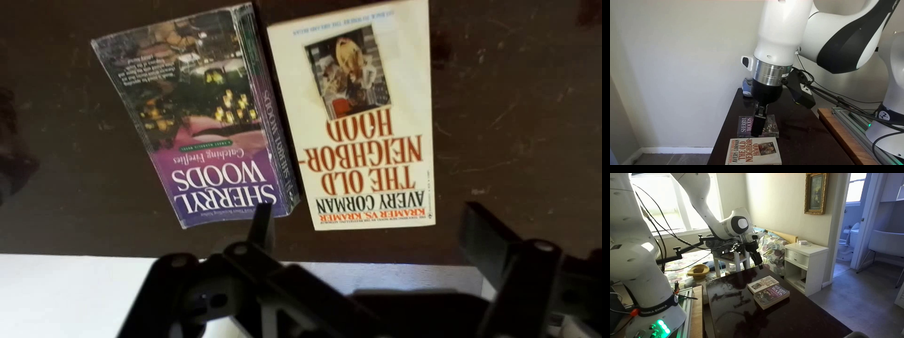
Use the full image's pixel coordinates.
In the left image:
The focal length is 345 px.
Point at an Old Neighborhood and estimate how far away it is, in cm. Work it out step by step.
Pixel: (355, 117)
Edges: (287, 117), (431, 112)
Size in the image = √((431 − 287)² + (117 − 112)²) = 144 px
Physical size ≈ 10.8 cm
Distance = focal length × physical size / size in the image = 345 × 10.8 / 144 = 25.9 cm
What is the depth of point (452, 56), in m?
0.243
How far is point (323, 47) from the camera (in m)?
0.242
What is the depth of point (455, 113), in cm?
26.4
